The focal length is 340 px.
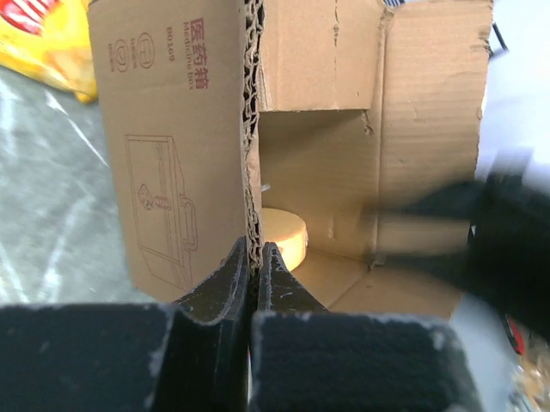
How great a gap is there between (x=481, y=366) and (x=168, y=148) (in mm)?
819

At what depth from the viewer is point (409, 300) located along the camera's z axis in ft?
0.887

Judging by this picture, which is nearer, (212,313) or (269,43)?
(212,313)

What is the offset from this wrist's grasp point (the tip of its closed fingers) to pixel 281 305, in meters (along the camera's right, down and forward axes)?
(0.008, 0.005, -0.070)

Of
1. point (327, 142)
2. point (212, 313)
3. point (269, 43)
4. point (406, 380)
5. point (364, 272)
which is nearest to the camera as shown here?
point (406, 380)

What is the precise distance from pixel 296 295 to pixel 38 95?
404 mm

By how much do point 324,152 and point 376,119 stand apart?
65mm

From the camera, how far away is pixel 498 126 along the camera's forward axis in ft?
2.272

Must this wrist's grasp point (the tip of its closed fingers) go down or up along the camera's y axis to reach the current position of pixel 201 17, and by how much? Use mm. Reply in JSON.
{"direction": "up", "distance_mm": 105}

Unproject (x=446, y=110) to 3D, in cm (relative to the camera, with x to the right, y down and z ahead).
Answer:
(14.2, -8.0, 27.4)

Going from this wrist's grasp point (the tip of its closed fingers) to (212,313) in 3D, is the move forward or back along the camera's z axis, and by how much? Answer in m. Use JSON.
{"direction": "back", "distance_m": 0.077}

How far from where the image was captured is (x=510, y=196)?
170mm

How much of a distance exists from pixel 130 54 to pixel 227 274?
0.541 feet

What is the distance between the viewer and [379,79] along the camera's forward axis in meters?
0.289

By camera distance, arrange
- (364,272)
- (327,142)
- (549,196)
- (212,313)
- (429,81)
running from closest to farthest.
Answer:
1. (212,313)
2. (549,196)
3. (429,81)
4. (364,272)
5. (327,142)

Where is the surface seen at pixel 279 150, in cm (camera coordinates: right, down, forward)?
(0.7, -6.4, 37.5)

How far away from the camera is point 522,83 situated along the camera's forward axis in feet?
2.049

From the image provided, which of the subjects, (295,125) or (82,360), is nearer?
(82,360)

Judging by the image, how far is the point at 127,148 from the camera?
9.30 inches

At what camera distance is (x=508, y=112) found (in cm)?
66.7

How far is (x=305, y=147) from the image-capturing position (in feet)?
1.180

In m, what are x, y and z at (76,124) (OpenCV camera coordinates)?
(-0.222, -0.095, 0.375)

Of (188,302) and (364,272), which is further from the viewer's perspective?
(364,272)

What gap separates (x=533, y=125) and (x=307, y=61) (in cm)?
66.4

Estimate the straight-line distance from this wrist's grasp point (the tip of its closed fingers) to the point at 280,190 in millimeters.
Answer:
249

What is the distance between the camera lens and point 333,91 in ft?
0.766

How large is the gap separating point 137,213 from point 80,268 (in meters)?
0.147
